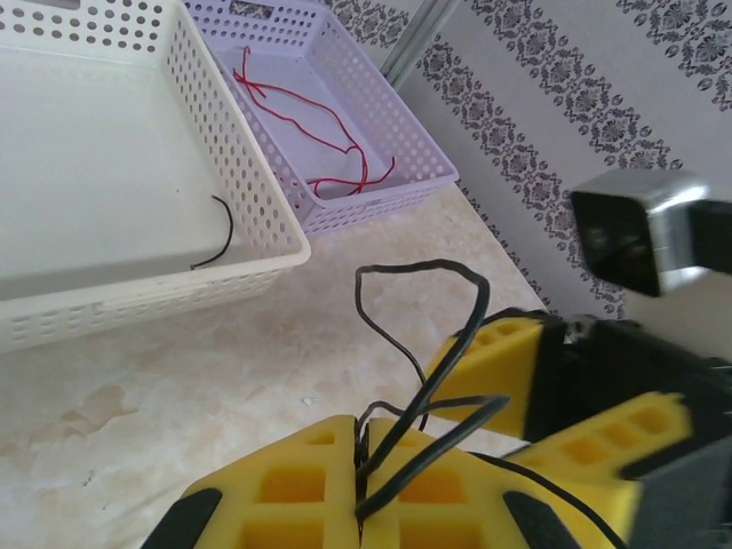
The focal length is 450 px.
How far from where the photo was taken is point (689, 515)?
0.403ft

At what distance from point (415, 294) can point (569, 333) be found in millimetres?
325

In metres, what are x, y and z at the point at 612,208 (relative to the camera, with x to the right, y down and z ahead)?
(0.093, -0.025, 0.163)

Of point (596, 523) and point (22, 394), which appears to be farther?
point (22, 394)

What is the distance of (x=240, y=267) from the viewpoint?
330mm

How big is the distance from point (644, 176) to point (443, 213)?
1.665 ft

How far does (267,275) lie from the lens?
37.7 centimetres

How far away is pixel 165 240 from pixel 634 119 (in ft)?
2.021

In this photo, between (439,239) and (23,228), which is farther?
(439,239)

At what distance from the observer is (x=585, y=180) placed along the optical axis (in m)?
0.669

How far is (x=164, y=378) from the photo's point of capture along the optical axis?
33.9 cm

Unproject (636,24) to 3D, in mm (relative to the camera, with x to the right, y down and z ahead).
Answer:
(365, -333, 583)

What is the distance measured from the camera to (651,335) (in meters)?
0.180

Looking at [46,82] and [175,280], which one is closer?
[175,280]

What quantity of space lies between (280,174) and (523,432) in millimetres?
324

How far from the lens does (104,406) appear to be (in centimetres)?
30.8

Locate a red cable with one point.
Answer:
[364, 172]

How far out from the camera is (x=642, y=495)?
4.59 inches
